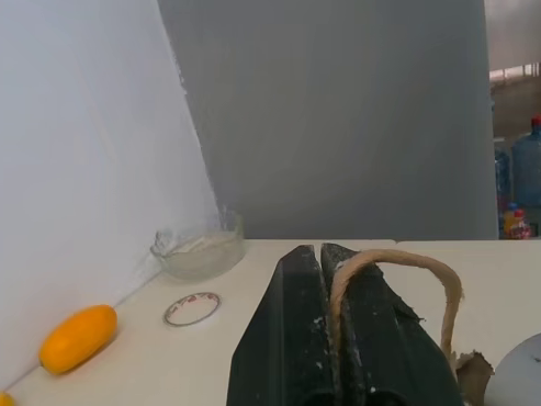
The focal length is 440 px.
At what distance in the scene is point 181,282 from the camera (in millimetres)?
746

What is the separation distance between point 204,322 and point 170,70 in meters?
0.534

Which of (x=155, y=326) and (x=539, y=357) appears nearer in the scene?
(x=539, y=357)

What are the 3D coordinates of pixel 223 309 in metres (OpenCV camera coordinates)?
(-0.067, 0.154, 0.623)

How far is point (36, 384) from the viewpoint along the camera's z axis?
56.2 cm

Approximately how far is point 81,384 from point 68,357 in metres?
0.045

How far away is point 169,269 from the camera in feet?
2.511

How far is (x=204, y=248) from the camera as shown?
2.555 ft

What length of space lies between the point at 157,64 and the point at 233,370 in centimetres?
88.2

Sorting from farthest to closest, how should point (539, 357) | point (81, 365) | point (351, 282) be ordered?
point (81, 365), point (539, 357), point (351, 282)

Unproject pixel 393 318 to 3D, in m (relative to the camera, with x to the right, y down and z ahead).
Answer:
(0.019, 0.018, 0.066)

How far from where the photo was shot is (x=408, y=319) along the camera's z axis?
66 millimetres

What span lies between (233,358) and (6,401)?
57.0 centimetres

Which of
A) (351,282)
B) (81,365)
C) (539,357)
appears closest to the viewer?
(351,282)

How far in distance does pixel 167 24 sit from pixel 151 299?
21.04 inches

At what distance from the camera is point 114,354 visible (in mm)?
587

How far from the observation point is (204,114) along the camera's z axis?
925 mm

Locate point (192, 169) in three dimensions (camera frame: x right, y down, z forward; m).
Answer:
(-0.167, -0.071, 0.951)

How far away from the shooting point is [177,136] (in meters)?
0.913

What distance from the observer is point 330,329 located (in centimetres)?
6.6

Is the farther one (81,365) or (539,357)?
(81,365)

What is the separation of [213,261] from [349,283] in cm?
70.2
